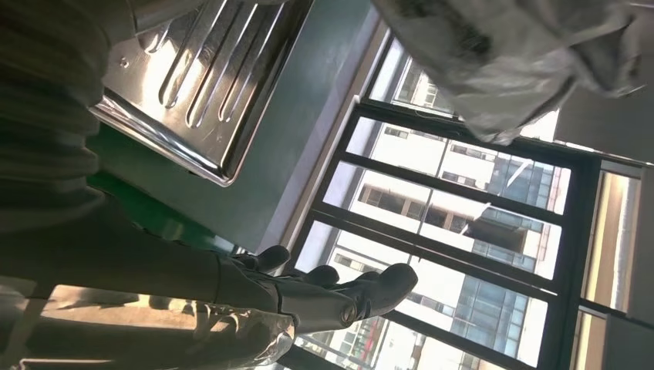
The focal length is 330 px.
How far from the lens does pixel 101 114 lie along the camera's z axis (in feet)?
0.753

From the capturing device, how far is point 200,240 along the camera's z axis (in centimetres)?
48.1

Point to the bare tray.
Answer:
[193,85]

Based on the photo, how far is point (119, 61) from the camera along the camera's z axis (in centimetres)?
23.2

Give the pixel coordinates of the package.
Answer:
[525,54]
